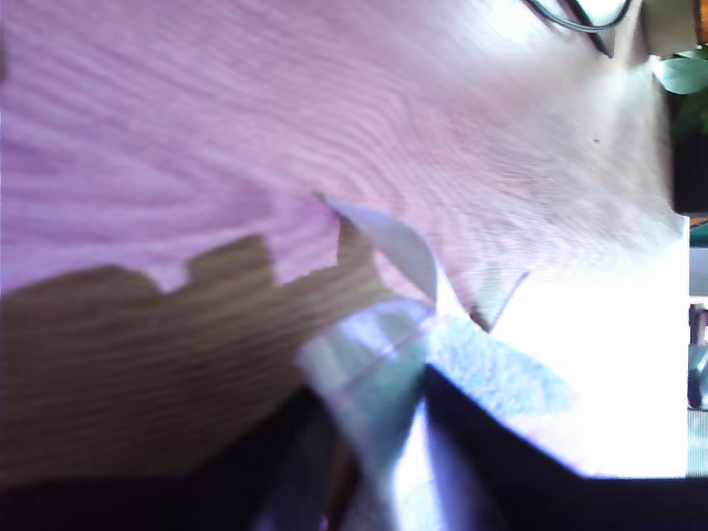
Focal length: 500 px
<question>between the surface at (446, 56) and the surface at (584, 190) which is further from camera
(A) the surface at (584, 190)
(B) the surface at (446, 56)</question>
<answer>(A) the surface at (584, 190)</answer>
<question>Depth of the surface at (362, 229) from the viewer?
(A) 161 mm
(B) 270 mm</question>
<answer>(A) 161 mm</answer>
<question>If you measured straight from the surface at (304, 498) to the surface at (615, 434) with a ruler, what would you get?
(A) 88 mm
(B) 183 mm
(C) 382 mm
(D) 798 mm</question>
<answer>(C) 382 mm</answer>
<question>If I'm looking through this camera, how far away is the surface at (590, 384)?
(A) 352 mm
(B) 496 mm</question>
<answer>(A) 352 mm</answer>
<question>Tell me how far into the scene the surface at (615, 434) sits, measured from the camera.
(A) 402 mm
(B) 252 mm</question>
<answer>(A) 402 mm</answer>
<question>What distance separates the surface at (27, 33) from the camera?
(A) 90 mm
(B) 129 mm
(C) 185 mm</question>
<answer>(A) 90 mm</answer>
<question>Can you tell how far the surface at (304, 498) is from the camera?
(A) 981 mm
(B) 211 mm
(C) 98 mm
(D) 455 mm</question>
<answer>(C) 98 mm</answer>
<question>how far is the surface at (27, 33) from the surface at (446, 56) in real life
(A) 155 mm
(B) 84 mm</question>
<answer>(A) 155 mm</answer>
